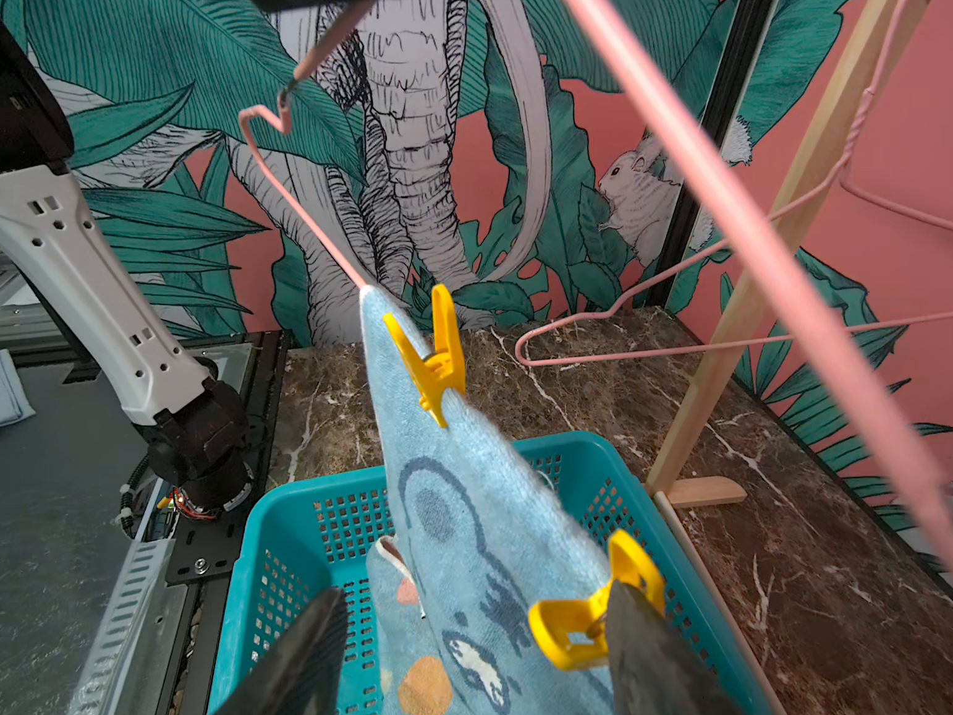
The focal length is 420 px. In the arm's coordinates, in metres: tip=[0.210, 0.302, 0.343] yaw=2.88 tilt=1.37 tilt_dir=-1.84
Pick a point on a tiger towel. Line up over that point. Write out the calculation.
Tiger towel: pixel (459, 488)
Where the gripper would land: below the picture
Gap right in the picture ≈ -0.003 m
Gap up in the picture ≈ 0.062 m
Picture right, in the arm's axes = (cos(yaw), sin(yaw)) = (cos(2.88), sin(2.88)) = (-0.966, 0.259)
Picture up, in the arm's axes = (-sin(yaw), cos(yaw)) = (-0.259, -0.966)
Move = gap right × picture right + gap up × picture up = -0.003 × (-0.966, 0.259) + 0.062 × (-0.259, -0.966) = (-0.013, -0.061) m
Goal = tip + move = (0.210, 0.302) + (-0.013, -0.061) = (0.197, 0.241) m
Distance to move = √((-0.013)² + (-0.061)²) = 0.062 m
Lined up before moving (within 0.02 m)? 0.062 ≥ 0.02, so no
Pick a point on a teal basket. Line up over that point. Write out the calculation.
Teal basket: pixel (318, 488)
Where the gripper would land: below the picture
Gap right in the picture ≈ -0.126 m
Gap up in the picture ≈ 0.192 m
Picture right, in the arm's axes = (cos(yaw), sin(yaw)) = (cos(2.88), sin(2.88)) = (-0.966, 0.259)
Picture up, in the arm's axes = (-sin(yaw), cos(yaw)) = (-0.259, -0.966)
Move = gap right × picture right + gap up × picture up = -0.126 × (-0.966, 0.259) + 0.192 × (-0.259, -0.966) = (0.072, -0.218) m
Goal = tip + move = (0.210, 0.302) + (0.072, -0.218) = (0.282, 0.084) m
Distance to move = √(0.072² + (-0.218)²) = 0.230 m
Lined up before moving (within 0.02 m)? 0.230 ≥ 0.02, so no
